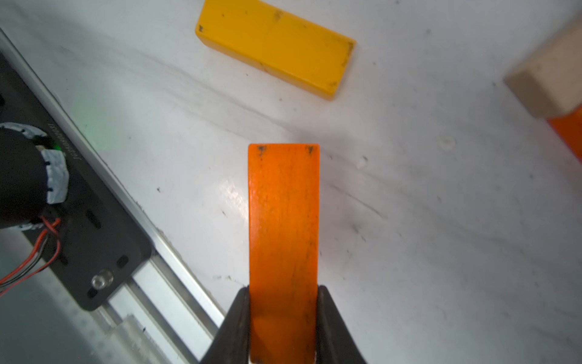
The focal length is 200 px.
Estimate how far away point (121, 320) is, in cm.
15.6
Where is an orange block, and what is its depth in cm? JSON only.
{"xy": [283, 166], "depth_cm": 7.7}
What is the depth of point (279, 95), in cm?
12.8
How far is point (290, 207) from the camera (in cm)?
7.8
